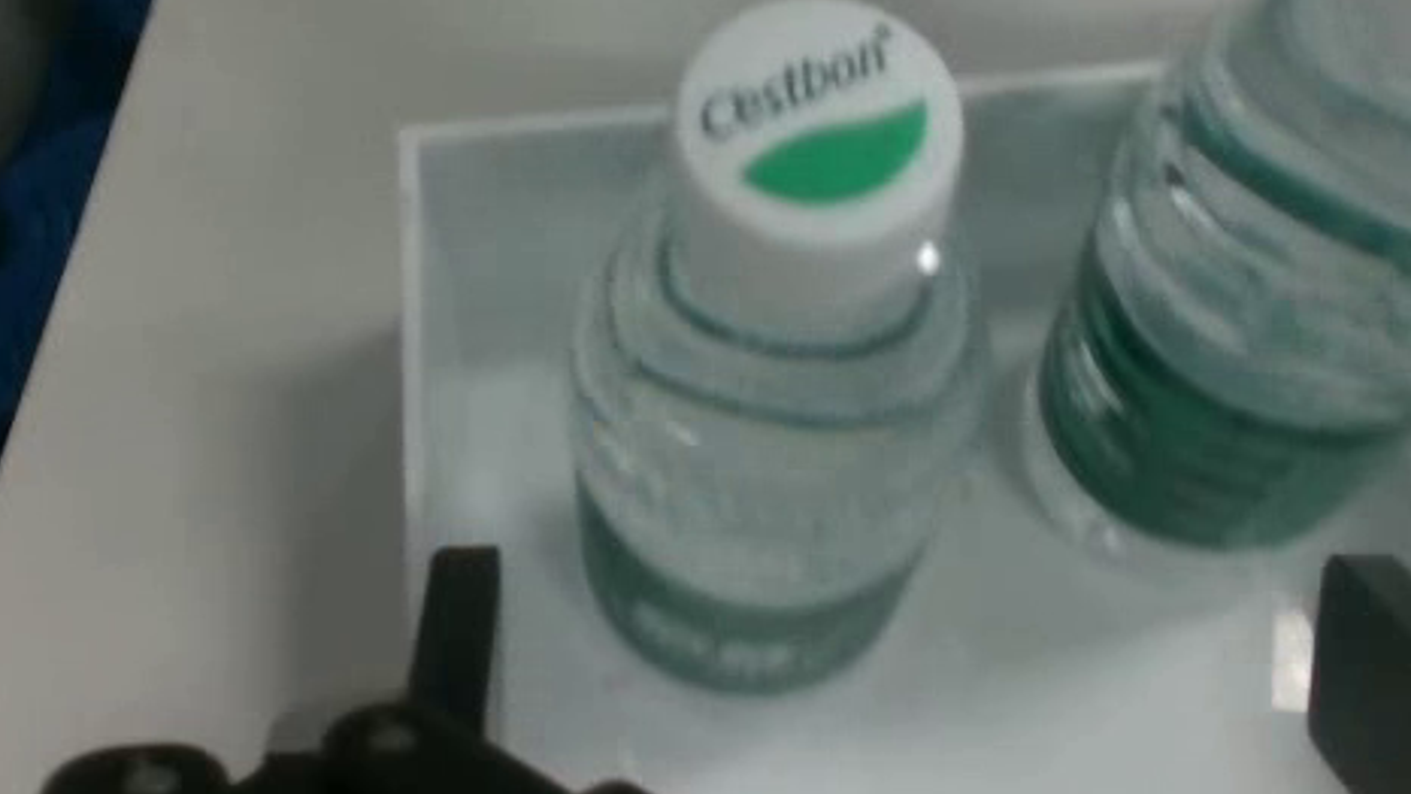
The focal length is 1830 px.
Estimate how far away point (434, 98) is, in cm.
43.1
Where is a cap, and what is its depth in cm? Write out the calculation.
Pixel: (819, 110)
Edge pixels: (673, 154), (961, 154)
Size in the image = 961 - 673 = 288 px
Actual size ≈ 3.6 cm
Depth = focal length * actual size / size in the image = 1830 * 3.6 / 288 = 22.9 cm
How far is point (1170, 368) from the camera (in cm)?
28.9
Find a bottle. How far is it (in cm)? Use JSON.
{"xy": [779, 334], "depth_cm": 24.2}
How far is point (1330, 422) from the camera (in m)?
0.284
